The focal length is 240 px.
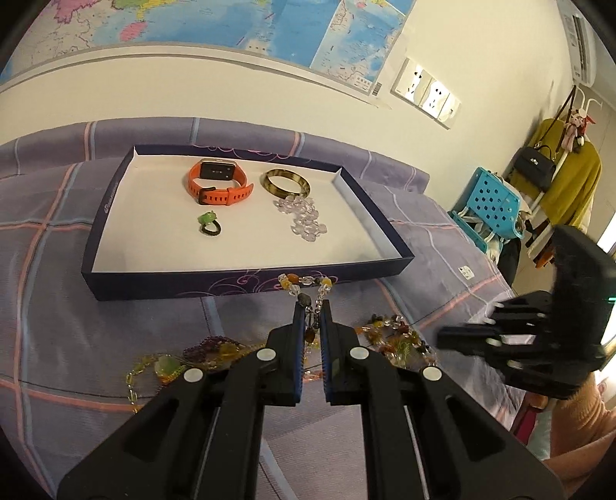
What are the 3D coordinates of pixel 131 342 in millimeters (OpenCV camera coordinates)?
(-112, 60, 109)

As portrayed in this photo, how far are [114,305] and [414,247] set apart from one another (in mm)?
351

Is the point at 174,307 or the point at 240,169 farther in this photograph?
the point at 240,169

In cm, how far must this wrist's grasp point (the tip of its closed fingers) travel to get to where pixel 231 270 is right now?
5.5

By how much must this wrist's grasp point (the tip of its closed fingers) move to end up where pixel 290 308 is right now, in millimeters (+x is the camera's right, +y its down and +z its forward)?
(-15, 12, 46)

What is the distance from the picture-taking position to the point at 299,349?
0.274 feet

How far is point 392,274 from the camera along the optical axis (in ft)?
0.818

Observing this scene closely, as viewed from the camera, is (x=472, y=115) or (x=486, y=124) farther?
(x=486, y=124)

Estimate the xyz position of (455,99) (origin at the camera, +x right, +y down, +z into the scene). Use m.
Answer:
(0.368, -0.378, 0.426)

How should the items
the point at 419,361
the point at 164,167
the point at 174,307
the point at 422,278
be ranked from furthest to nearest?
the point at 422,278, the point at 164,167, the point at 419,361, the point at 174,307

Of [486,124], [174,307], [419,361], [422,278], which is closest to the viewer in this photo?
[174,307]

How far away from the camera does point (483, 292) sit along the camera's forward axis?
0.306m

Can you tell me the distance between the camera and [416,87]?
37.1 centimetres

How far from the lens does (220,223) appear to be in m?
0.210

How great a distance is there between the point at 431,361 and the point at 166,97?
44.9 centimetres

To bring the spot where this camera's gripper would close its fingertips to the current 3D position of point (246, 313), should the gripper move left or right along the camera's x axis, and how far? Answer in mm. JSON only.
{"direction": "left", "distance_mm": 45}

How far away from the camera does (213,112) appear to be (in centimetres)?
28.7

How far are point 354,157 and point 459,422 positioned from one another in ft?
1.481

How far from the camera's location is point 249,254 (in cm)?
19.9

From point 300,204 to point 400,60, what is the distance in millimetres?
358

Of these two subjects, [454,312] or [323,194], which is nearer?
[454,312]

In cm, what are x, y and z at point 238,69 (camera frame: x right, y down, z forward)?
(-10.1, -25.3, 25.4)

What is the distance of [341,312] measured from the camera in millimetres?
193

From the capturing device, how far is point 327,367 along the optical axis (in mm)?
73

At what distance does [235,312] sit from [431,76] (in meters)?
0.559

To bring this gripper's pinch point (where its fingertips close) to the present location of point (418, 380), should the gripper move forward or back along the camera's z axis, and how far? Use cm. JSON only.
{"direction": "back", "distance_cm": 6.6}

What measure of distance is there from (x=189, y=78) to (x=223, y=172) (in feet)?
0.531
